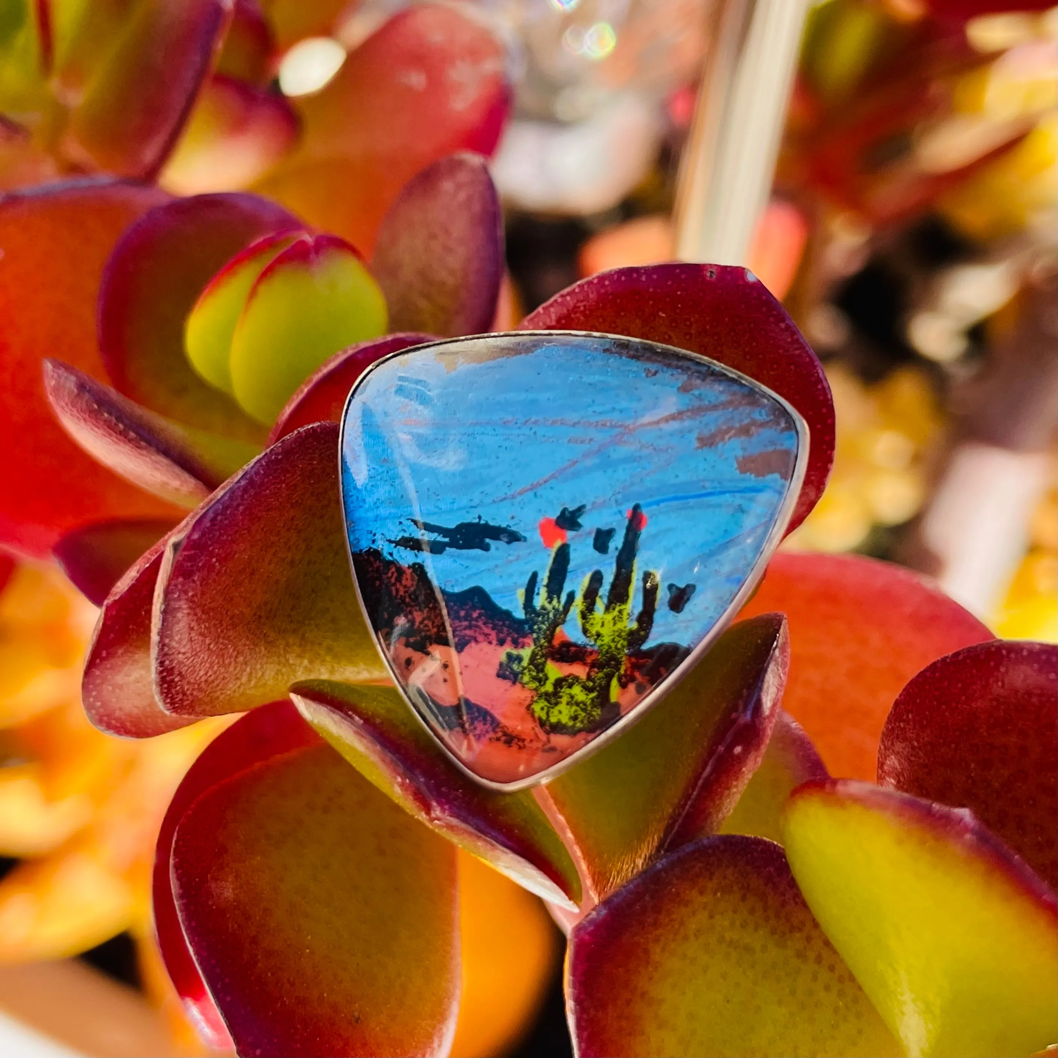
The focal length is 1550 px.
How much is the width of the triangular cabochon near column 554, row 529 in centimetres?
2.5cm
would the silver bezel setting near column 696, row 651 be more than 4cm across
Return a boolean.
false
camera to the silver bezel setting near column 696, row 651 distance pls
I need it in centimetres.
8.2cm
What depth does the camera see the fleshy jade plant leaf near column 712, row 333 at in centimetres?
8.8cm
